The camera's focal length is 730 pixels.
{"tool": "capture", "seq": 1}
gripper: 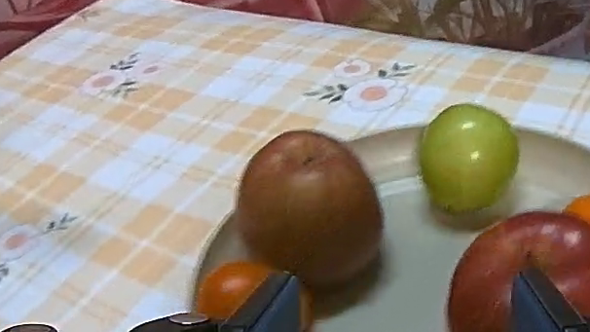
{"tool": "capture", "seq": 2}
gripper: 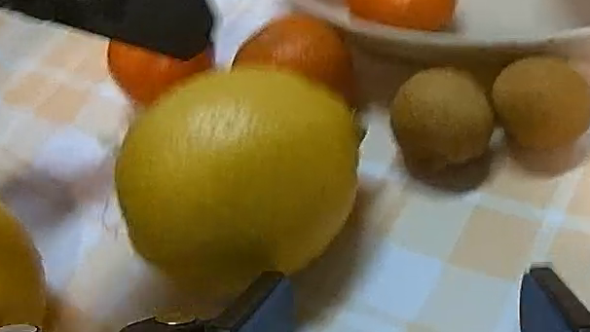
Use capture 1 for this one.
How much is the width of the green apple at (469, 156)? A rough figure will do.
2 in
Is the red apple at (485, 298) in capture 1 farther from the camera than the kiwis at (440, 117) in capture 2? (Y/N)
Y
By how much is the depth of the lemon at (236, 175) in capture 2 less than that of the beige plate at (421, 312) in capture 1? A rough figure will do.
6 in
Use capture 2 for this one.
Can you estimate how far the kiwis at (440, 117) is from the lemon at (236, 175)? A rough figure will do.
3 in
